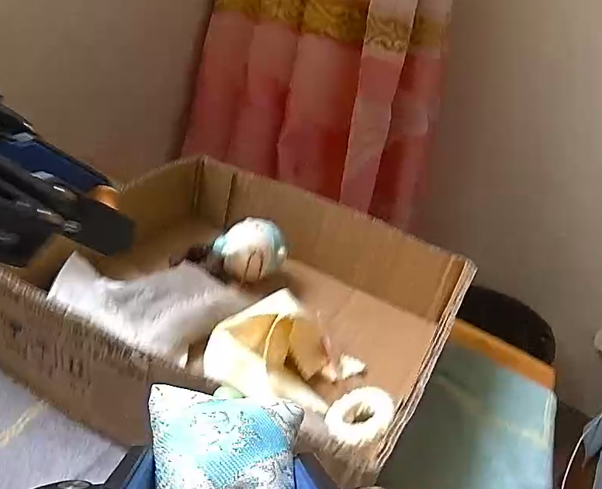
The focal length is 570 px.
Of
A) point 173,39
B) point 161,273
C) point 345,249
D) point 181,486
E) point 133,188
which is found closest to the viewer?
point 181,486

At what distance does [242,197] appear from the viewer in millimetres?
500

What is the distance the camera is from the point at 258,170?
861 mm

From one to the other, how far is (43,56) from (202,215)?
26.0cm

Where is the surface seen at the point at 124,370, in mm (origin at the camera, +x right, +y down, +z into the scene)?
(-87, 62, 272)

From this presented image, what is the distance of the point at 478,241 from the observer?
1206 millimetres

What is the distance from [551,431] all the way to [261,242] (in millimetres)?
273

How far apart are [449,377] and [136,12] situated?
0.566 metres

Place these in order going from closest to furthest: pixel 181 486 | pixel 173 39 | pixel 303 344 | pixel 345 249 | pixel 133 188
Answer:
pixel 181 486 → pixel 303 344 → pixel 133 188 → pixel 345 249 → pixel 173 39

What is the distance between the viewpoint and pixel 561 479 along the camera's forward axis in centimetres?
106.3

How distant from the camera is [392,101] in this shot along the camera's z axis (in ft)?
2.936

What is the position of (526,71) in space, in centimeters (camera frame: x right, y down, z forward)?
(44.7, -34.9, 104.8)

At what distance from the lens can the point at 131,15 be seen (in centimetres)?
66.6

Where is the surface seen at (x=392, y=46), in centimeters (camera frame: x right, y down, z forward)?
(13.7, -28.8, 79.7)

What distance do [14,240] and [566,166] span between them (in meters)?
1.130

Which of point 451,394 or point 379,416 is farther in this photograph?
point 451,394

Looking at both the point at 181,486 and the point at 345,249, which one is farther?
the point at 345,249

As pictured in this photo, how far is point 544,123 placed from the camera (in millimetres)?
1069

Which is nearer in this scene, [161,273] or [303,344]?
[303,344]

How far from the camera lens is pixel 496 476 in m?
0.349

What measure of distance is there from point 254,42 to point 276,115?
11.3cm

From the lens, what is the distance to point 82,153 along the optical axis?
2.252 ft

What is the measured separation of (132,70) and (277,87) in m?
0.211
